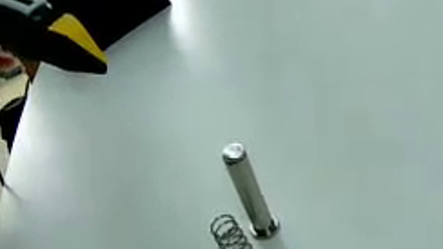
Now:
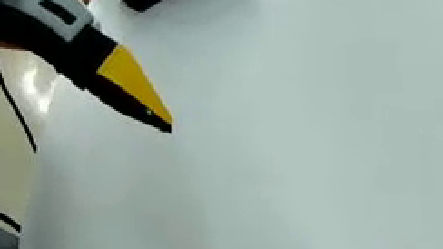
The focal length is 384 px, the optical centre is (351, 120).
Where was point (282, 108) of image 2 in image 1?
[203, 89]
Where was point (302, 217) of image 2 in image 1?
[225, 145]
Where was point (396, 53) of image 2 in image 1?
[291, 35]
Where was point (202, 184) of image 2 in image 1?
[145, 150]
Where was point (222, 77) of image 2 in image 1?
[154, 85]
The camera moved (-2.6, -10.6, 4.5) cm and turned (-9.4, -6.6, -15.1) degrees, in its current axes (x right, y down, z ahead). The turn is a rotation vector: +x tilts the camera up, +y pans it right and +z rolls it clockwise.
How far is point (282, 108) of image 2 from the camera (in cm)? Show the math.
Same point in image 1: (203, 89)
Lens distortion: too large to triangulate
Depth by eye ≈ 30.0 cm
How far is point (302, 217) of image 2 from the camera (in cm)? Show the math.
Same point in image 1: (225, 145)
Lens distortion: too large to triangulate
Depth by eye ≈ 23.1 cm
